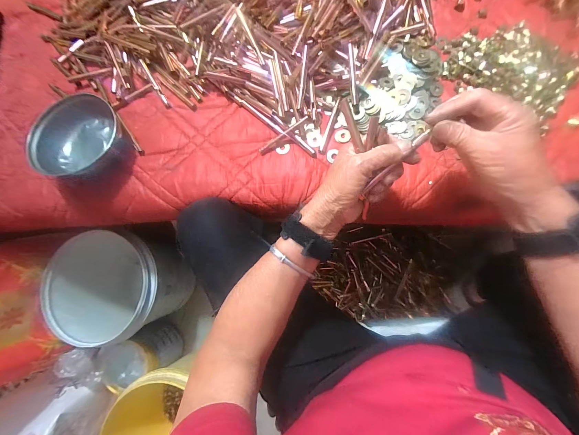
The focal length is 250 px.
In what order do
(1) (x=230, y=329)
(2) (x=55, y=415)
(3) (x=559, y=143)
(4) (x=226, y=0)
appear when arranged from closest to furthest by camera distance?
(1) (x=230, y=329), (3) (x=559, y=143), (4) (x=226, y=0), (2) (x=55, y=415)

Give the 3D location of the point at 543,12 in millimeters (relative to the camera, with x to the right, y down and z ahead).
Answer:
(386, -311, 383)

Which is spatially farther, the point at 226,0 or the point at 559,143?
the point at 226,0

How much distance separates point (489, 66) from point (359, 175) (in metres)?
0.295

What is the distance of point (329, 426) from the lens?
231mm

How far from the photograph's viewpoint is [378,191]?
292 mm

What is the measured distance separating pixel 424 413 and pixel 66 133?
0.614m

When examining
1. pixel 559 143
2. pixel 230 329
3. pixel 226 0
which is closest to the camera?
pixel 230 329

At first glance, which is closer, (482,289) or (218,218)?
(218,218)

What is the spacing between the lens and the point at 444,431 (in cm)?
21.3

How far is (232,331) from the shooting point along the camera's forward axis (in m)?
0.278

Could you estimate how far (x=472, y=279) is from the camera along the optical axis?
2.111ft

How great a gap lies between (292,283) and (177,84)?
382mm

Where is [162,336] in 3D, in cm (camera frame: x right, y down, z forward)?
(-37.0, 34.7, 73.5)

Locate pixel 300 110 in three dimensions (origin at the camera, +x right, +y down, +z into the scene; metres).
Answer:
(0.016, -0.161, 0.378)

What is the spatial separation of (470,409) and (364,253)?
0.406 metres

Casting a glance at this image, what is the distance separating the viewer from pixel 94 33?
0.447 m

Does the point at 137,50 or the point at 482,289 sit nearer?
the point at 137,50

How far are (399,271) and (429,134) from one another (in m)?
0.450

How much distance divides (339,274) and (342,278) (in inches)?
0.50

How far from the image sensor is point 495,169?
23.6cm

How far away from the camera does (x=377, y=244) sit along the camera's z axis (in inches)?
25.27

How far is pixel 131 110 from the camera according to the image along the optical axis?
1.429 ft
